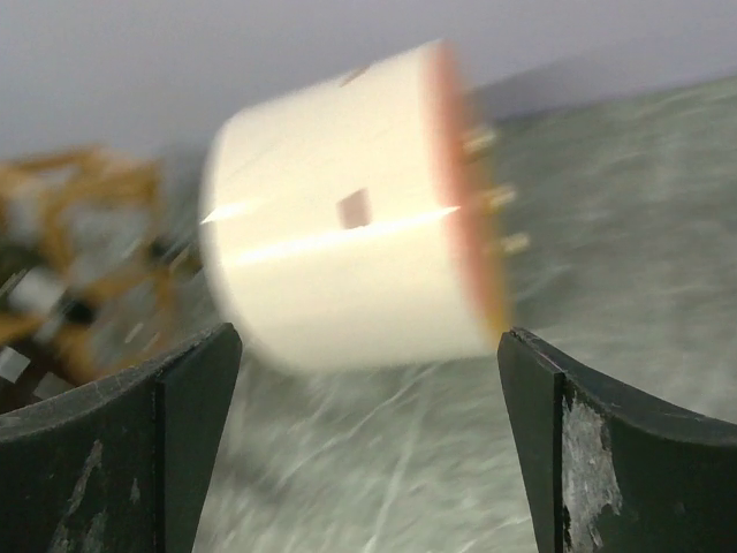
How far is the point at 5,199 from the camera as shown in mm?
481

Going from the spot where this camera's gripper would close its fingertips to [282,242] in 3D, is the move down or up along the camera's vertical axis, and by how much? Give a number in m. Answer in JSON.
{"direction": "up", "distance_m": 0.039}

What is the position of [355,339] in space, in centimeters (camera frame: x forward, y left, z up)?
(34.5, 0.9, -4.3)

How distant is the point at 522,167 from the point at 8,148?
2.253ft

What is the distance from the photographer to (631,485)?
6.7 cm

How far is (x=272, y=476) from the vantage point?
1.673 ft

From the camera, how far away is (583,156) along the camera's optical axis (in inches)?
20.71

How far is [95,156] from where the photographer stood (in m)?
0.544

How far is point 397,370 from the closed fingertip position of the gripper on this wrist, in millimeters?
366

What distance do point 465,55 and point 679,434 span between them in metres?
0.516

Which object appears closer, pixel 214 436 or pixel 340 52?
pixel 214 436

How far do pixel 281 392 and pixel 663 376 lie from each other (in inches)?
14.66

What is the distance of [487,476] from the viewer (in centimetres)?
43.4

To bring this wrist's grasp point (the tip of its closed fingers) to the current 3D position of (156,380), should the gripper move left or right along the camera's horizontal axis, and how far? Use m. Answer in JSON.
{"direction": "left", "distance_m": 0.042}

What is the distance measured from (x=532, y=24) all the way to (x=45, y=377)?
567 mm

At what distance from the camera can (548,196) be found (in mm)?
522

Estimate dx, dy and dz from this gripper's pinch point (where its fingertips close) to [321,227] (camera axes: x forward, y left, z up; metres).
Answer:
(0.157, 0.028, 0.048)

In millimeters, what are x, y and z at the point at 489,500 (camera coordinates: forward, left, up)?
(426, -105, -193)

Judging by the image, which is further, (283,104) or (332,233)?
(283,104)

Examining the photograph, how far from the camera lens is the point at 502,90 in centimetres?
54.8

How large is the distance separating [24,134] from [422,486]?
670 mm

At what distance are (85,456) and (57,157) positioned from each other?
54.7 centimetres

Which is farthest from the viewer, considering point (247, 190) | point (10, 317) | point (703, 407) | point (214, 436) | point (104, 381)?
point (10, 317)

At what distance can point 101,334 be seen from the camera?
54.6 centimetres

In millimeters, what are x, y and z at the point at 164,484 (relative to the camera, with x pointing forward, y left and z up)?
(102, 41, -42)

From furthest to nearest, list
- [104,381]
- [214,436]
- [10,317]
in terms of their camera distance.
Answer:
[10,317], [214,436], [104,381]
